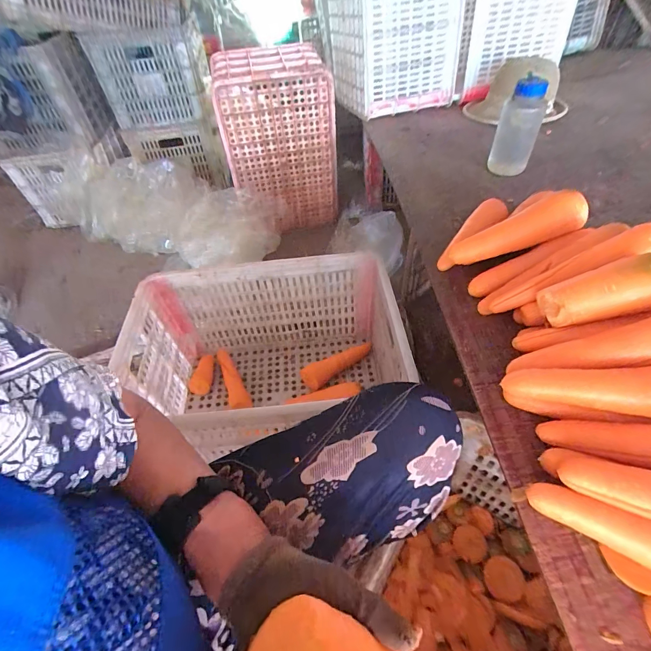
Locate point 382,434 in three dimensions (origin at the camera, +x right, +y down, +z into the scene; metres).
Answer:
(0.055, 0.105, 0.337)

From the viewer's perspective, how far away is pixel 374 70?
974 mm

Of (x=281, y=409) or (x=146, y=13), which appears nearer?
(x=281, y=409)

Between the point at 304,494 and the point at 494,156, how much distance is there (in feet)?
2.597

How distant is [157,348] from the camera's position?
0.754m

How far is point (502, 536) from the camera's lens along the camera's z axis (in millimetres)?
615

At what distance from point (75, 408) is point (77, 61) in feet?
4.592

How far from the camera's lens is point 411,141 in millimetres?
1039

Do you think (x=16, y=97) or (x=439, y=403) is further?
(x=16, y=97)

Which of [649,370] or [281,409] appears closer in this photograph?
[649,370]

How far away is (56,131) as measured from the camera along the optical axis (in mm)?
1128

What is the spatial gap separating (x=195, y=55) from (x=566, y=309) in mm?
1396

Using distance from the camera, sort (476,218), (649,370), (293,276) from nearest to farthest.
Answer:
(649,370) < (476,218) < (293,276)

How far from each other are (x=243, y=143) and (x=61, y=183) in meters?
0.711

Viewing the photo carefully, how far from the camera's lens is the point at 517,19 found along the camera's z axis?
96.6cm

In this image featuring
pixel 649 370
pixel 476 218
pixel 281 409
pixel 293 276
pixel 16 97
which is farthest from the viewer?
pixel 16 97

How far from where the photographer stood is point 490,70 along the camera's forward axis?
1.032m

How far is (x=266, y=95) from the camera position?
97.7 centimetres

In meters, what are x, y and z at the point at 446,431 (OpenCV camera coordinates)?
(0.118, 0.103, 0.342)

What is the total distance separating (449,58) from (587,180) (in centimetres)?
56.3

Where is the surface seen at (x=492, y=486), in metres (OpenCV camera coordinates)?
(0.278, 0.269, 0.589)

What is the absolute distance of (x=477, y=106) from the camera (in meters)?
1.056

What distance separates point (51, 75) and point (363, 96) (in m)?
0.952
